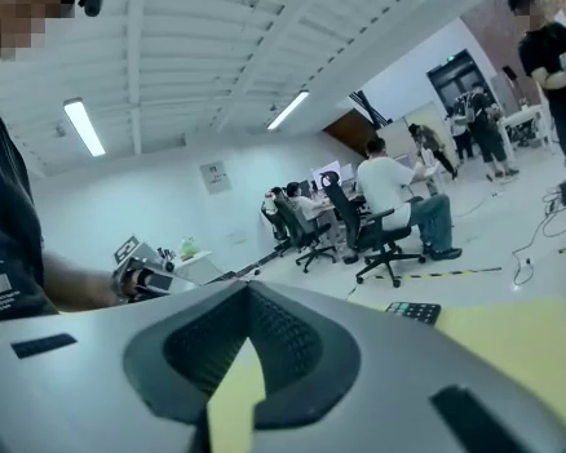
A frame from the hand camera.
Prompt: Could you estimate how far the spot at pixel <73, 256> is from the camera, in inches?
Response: 79.5in.

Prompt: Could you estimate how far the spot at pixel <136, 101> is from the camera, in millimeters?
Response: 1516mm.

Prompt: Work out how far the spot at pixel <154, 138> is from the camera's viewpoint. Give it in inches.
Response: 111.0in.

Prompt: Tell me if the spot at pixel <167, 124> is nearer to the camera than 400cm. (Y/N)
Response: Y.

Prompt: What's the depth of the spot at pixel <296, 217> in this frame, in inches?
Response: 102.8in.

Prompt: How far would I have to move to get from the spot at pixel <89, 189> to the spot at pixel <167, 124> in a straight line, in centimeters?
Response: 174.1cm.

